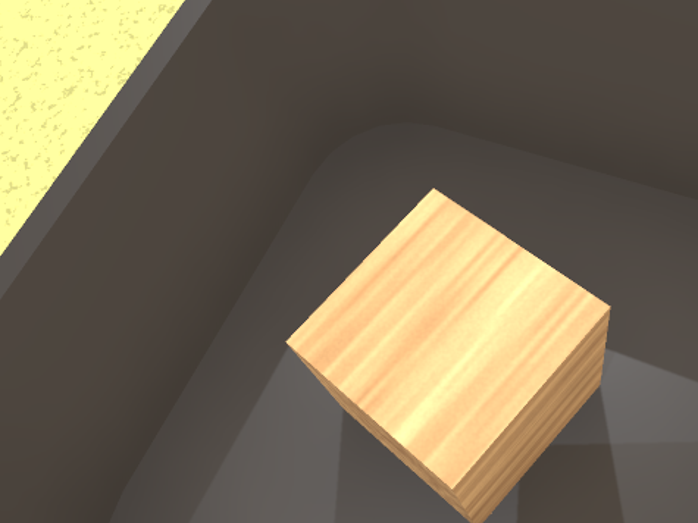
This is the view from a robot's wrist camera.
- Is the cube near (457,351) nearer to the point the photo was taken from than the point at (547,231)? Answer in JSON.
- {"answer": true}
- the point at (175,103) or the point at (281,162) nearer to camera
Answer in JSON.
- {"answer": "point at (175,103)"}
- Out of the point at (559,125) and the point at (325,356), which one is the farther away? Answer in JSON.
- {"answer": "point at (559,125)"}
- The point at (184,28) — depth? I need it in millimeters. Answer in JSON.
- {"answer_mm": 171}
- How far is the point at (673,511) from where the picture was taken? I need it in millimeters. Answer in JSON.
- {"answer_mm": 164}
